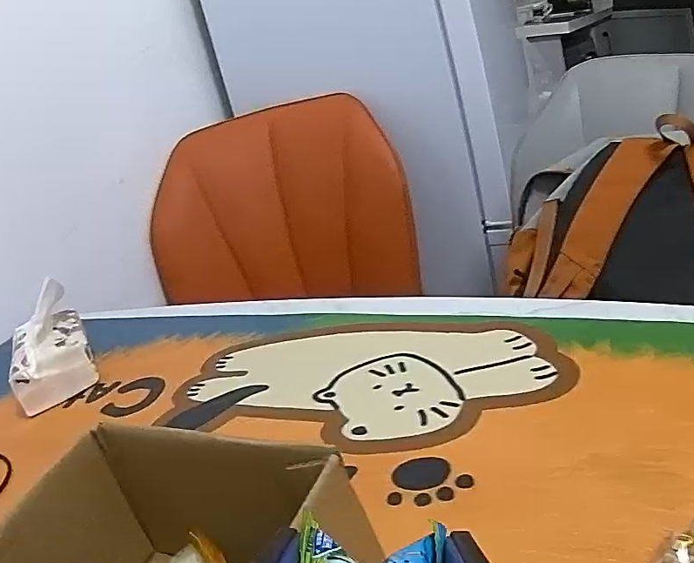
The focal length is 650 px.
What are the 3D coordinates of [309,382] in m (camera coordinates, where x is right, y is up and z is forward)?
(-0.031, -0.083, 0.533)

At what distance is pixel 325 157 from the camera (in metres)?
1.161

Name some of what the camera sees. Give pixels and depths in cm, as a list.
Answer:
- cardboard box [91, 512]: 32.3 cm
- backpack [649, 224]: 73.9 cm
- orange chair [283, 203]: 120.7 cm

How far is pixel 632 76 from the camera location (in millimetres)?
886

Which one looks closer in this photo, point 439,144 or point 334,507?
point 334,507

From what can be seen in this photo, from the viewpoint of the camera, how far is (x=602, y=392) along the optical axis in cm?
42.1

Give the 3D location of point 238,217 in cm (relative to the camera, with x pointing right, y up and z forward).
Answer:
(-20.1, 12.1, 120.1)

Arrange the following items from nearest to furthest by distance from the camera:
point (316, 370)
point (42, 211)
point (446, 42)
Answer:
point (316, 370)
point (42, 211)
point (446, 42)

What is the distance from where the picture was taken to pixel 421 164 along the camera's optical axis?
120.4cm

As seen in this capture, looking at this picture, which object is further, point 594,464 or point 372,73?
point 372,73

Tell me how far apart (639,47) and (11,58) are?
9.190ft

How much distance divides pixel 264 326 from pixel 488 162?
0.657m

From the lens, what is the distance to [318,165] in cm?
116.9

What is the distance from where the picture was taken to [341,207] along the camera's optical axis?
1165 mm

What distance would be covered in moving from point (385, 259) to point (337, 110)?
0.939 feet

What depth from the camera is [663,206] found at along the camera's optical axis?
0.739 meters

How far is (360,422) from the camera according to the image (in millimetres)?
460

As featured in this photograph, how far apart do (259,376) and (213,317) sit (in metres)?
0.180
